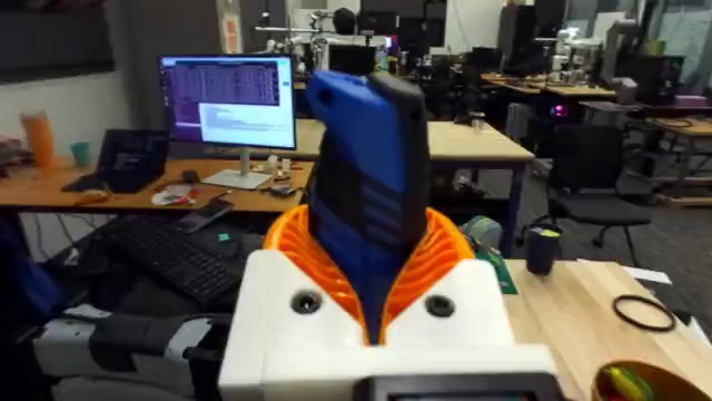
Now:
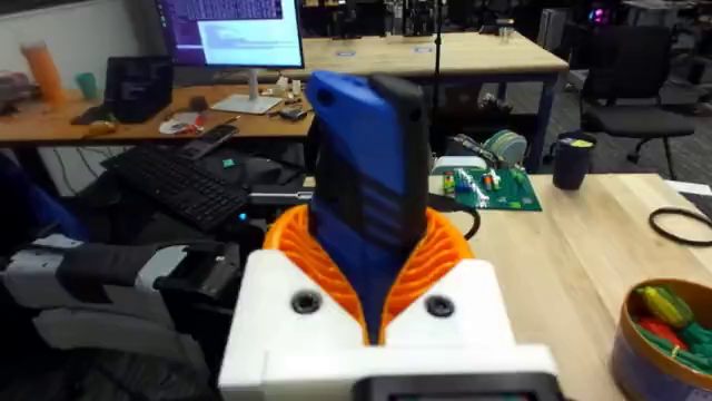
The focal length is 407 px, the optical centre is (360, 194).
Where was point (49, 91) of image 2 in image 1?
[42, 158]
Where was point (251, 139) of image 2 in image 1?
[244, 214]
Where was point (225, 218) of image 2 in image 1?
[222, 292]
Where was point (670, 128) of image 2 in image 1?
[628, 217]
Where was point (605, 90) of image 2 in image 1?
[569, 179]
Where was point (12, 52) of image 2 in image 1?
[11, 119]
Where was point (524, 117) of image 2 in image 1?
[497, 202]
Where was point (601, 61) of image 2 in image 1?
[563, 154]
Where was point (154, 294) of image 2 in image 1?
[182, 363]
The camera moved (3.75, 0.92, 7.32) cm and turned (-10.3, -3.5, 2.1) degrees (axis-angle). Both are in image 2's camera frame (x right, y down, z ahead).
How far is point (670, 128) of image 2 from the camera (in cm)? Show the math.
Same point in image 1: (628, 217)
Lens distortion: small
With the camera's turn undone = (628, 217) rotated by (10.3, 3.5, -2.1) degrees = (667, 132)
Parallax in y = 132 - 128 = 4 px, too small to triangulate
Depth by eye ≈ 207.2 cm
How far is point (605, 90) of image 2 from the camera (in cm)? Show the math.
Same point in image 1: (569, 179)
Lens distortion: small
With the camera's turn undone = (569, 179) rotated by (10.3, 3.5, -2.1) degrees = (605, 94)
Parallax in y = 94 - 90 = 4 px, too small to triangulate
Depth by eye ≈ 233.6 cm
